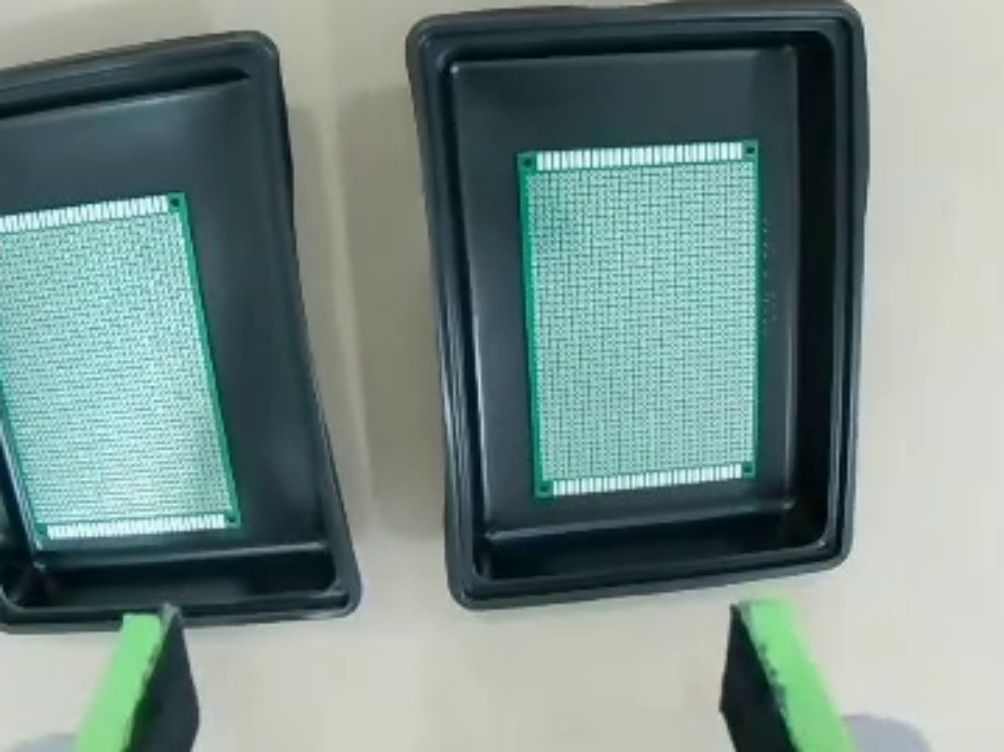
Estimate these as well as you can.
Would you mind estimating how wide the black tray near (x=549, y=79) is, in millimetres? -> approx. 135 mm
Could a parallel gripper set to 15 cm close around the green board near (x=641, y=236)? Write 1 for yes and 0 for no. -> 1
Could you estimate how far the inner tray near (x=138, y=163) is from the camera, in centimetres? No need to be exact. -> approx. 31 cm
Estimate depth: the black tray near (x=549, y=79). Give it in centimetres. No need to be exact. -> approx. 31 cm
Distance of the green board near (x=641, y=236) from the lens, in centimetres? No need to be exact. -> approx. 33 cm
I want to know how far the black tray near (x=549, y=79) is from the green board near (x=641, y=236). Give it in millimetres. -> approx. 59 mm
